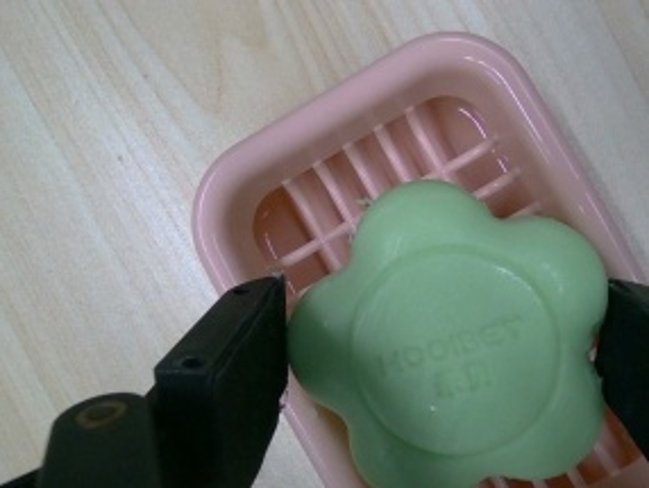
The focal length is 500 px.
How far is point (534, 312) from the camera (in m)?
0.091
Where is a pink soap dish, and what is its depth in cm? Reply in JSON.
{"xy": [439, 116], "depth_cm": 12.2}
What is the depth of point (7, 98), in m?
0.149
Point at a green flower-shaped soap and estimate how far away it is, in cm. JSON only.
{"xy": [439, 334], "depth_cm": 9.1}
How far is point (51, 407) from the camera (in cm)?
15.1
